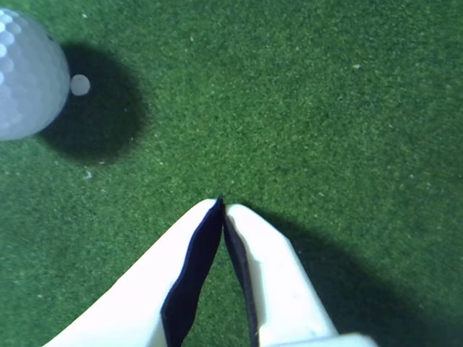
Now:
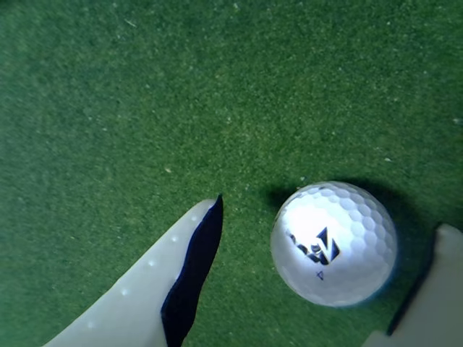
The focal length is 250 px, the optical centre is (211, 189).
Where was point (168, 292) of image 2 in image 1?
on the gripper
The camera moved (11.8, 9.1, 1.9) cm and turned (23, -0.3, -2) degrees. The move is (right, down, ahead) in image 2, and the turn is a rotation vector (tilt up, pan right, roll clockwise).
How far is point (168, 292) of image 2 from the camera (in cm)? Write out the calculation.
Same point in image 1: it moves with the camera, so can't triangulate
Estimated depth ~ 6.6 cm
